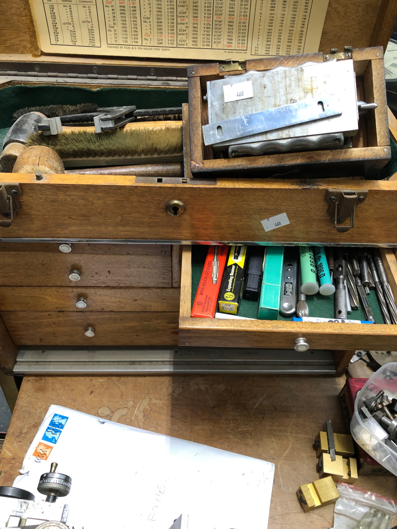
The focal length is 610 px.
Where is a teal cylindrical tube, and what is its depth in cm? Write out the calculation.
Position in the image: (308, 271)
Endpoints: (305, 246), (310, 294)
Size in the image = √((310 − 305)² + (294 − 246)²) = 48 px
Actual size ≈ 5.9 cm
Depth = focal length × actual size ÷ size in the image = 610 × 5.9 ÷ 48 = 75.0 cm
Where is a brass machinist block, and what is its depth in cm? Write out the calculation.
Position in the image: (317, 494)
Endpoints: (299, 501), (335, 486)
Size in the image = √((335 − 299)² + (501 − 486)²) = 39 px
Actual size ≈ 5.0 cm
Depth = focal length × actual size ÷ size in the image = 610 × 5.0 ÷ 39 = 78.2 cm
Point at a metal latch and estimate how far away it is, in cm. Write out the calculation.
Position in the image: (343, 206)
Endpoints: (335, 229), (350, 190)
Size in the image = √((350 − 335)² + (229 − 190)²) = 42 px
Actual size ≈ 4.9 cm
Depth = focal length × actual size ÷ size in the image = 610 × 4.9 ÷ 42 = 71.2 cm
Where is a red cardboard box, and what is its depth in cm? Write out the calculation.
Position in the image: (347, 415)
Endpoints: (346, 379), (370, 473)
Size in the image = √((370 − 346)² + (473 − 379)²) = 97 px
Actual size ≈ 13.3 cm
Depth = focal length × actual size ÷ size in the image = 610 × 13.3 ÷ 97 = 83.6 cm
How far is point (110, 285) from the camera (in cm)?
82.0
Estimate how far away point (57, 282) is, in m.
0.813
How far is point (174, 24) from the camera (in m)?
0.902
